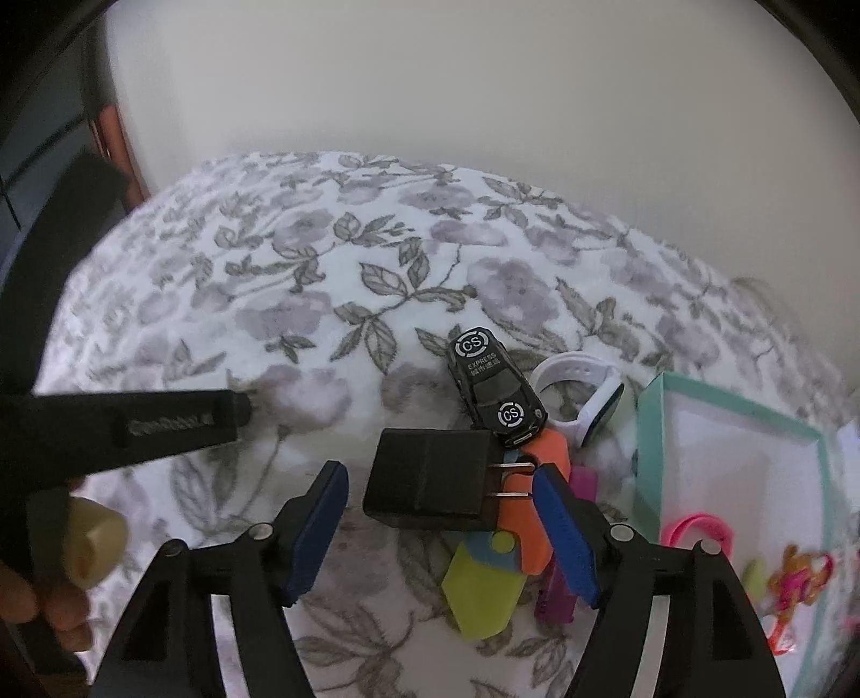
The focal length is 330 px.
the black toy car width	30 millimetres
camera-nearest of the black toy car and the black plug adapter	the black plug adapter
camera depth of the teal-rimmed box	149 millimetres
the white watch camera range	186 millimetres
